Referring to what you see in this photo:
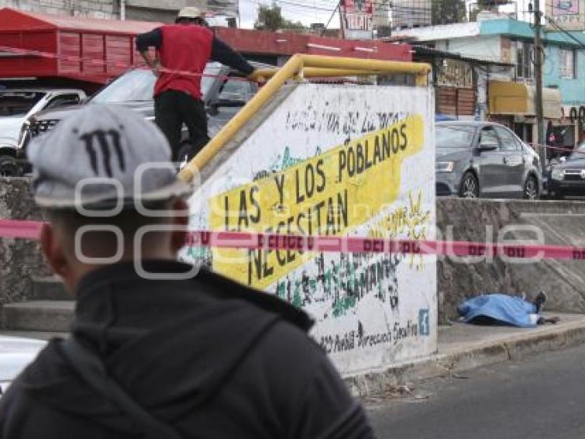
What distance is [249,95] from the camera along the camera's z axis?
42.9 ft

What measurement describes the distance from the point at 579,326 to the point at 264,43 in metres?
20.9

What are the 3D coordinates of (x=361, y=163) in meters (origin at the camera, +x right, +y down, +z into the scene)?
(0.54, -0.44, 8.38)

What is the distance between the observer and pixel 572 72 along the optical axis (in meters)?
58.6

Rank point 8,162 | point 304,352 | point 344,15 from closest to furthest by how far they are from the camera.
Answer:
point 304,352 < point 8,162 < point 344,15

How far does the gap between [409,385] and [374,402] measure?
64 cm

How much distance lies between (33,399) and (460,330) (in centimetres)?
907

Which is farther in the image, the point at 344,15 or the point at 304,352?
the point at 344,15

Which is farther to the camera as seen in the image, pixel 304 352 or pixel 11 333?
pixel 11 333

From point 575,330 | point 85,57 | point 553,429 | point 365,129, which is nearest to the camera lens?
point 553,429

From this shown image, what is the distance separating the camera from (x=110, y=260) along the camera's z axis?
1819 millimetres

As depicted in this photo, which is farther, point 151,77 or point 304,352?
point 151,77

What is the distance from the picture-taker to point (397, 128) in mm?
8773

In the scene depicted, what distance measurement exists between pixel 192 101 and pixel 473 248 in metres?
2.92

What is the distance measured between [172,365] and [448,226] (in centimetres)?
1017

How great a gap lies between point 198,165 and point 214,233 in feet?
1.53

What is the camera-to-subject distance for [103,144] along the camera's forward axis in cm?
181

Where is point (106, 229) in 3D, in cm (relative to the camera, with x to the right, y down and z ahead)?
(-31, 2, 183)

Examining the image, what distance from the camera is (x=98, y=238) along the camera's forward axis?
5.97 ft

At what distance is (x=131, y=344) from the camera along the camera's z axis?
5.59 ft

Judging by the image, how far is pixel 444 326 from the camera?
1083 cm

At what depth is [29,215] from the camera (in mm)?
9143

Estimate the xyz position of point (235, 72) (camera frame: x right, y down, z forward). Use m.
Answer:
(-0.68, -1.75, 12.85)
